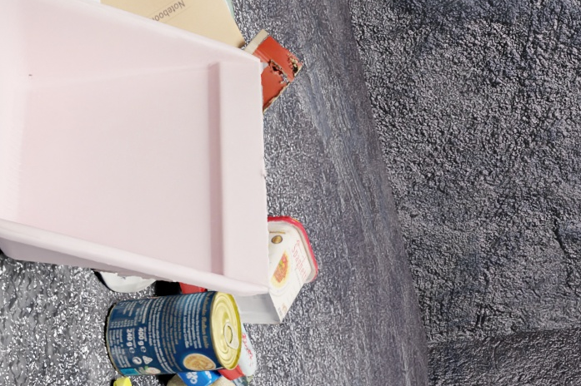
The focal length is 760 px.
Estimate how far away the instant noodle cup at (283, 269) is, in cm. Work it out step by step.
Endpoints: (292, 218), (248, 323)
Actual size: about 15.5 cm
Size in the image = sqrt((292 - 248)^2 + (323 - 218)^2) = 114 px
Depth = focal length * actual size / size in the image = 760 * 15.5 / 114 = 103.3 cm
